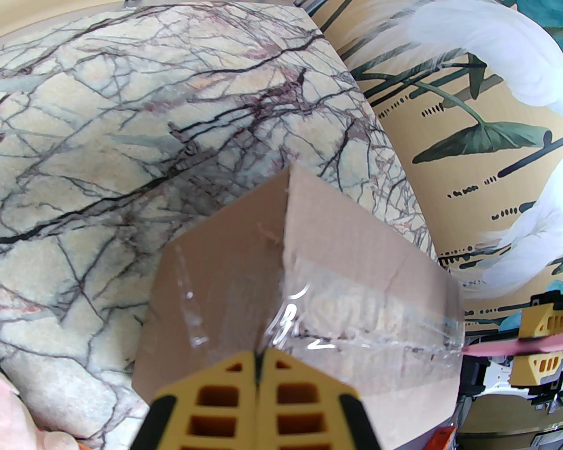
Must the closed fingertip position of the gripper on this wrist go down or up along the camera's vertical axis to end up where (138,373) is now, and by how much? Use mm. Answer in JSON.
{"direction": "down", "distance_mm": 74}

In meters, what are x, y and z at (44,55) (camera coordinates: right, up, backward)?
(-0.217, 0.165, -0.200)

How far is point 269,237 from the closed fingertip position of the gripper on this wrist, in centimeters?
4.2

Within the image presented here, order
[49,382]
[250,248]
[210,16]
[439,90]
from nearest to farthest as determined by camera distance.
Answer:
[250,248]
[49,382]
[210,16]
[439,90]

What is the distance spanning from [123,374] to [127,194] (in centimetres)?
15.2

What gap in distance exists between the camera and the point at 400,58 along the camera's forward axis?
0.48 m

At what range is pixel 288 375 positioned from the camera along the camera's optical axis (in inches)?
2.80

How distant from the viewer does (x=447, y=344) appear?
0.17 meters

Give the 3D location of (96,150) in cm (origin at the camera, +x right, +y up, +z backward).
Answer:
(-13.9, 5.8, -22.4)

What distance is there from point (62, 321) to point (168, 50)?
299mm

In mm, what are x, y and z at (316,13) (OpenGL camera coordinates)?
(139, 467, -540)

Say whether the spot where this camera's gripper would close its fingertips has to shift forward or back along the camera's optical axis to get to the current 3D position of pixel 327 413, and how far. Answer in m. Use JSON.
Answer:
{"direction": "back", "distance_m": 0.039}

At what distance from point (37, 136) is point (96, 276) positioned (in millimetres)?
134

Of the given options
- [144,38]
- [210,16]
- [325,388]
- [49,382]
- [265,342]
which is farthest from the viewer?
[210,16]

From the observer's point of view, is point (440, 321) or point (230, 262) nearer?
point (230, 262)

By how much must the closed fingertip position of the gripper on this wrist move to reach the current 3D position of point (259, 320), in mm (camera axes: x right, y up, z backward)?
(6, 11, -3)

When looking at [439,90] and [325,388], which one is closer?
[325,388]

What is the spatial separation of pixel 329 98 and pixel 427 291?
374 mm

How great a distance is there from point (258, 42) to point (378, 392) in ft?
1.45

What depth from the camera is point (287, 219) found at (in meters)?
0.10

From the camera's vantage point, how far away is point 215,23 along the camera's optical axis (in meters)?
0.34

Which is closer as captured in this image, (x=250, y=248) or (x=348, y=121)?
(x=250, y=248)

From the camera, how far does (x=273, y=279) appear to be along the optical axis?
97 mm

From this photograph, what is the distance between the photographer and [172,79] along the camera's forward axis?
284 mm

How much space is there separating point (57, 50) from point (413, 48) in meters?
0.60

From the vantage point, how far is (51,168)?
0.20 m

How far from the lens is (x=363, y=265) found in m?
0.12
